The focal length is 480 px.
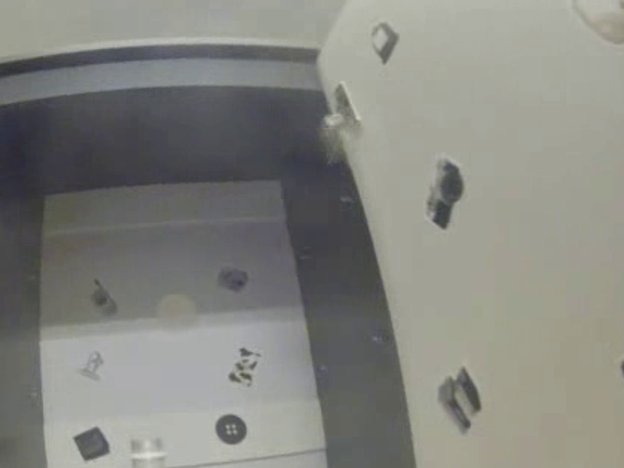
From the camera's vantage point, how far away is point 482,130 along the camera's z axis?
0.916 ft

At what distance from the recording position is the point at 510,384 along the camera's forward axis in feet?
0.807

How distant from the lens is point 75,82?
463 mm

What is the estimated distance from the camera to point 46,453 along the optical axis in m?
0.468

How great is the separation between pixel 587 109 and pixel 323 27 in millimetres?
2419

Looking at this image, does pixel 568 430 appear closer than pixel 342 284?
Yes

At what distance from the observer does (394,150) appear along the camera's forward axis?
1.240 feet

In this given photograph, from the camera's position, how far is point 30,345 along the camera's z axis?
0.504 metres

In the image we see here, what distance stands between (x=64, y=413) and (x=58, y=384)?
0.047 metres

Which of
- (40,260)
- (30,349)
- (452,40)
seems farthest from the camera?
(40,260)

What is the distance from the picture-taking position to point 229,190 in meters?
0.778

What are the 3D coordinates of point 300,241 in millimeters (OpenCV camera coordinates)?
(-16, 12, 688)

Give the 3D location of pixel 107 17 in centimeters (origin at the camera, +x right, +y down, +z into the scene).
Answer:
(-88.2, -127.6, 195.2)

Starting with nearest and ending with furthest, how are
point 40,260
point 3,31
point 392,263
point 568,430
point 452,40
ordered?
point 568,430 < point 452,40 < point 392,263 < point 40,260 < point 3,31

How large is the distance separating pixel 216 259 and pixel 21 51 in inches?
83.79

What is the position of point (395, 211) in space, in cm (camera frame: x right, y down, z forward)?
(6.7, -2.2, 37.8)

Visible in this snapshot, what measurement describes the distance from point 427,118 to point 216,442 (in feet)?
1.619

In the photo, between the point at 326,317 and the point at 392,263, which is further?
the point at 326,317

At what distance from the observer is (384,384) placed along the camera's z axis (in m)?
0.440

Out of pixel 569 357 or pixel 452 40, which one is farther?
pixel 452 40

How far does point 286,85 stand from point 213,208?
296mm

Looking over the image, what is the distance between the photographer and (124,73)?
1.594ft

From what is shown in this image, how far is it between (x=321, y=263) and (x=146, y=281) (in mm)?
254
